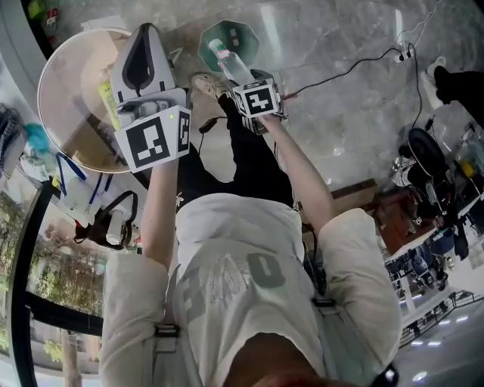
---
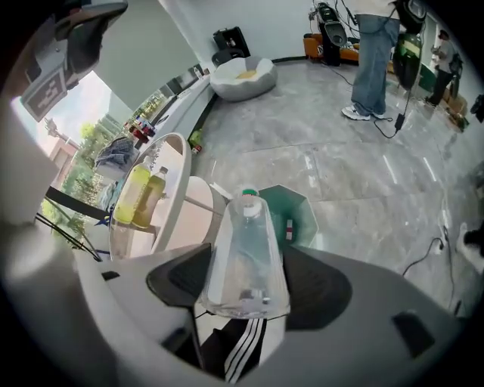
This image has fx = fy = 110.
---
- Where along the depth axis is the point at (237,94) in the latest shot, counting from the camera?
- Around 1128 millimetres
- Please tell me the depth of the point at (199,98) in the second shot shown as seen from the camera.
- Around 1147 millimetres
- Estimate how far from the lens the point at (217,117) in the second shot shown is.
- Around 1224 millimetres
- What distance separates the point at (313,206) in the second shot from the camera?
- Around 524 millimetres
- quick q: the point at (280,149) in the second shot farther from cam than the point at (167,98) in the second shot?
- No
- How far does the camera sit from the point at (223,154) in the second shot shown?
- Around 900 millimetres
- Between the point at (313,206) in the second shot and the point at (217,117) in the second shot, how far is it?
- Around 1376 millimetres
